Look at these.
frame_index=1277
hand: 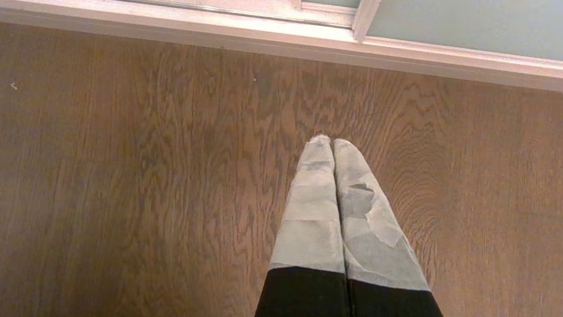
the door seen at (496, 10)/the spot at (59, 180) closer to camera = door seen at (496, 10)
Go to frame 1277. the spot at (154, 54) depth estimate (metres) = 0.655
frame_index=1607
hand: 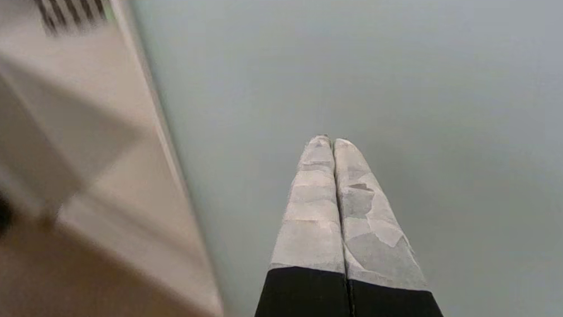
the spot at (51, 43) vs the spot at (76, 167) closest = spot at (51, 43)
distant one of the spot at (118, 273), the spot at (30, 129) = spot at (118, 273)
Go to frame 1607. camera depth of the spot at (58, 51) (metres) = 0.614
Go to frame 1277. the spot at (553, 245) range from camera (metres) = 0.635
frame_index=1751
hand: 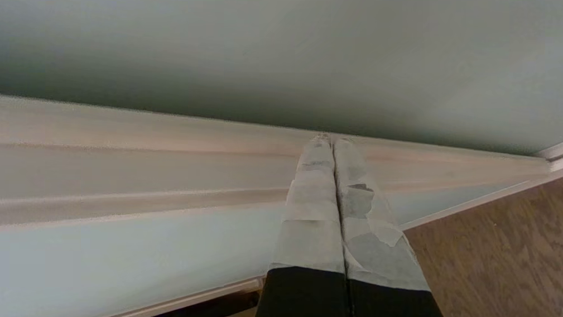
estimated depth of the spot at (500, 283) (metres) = 0.753
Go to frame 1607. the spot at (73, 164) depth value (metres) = 0.914
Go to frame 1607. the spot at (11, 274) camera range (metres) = 0.928
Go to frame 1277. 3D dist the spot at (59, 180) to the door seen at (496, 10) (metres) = 0.731
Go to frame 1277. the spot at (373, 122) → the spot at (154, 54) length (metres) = 0.415
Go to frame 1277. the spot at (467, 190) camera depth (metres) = 0.646
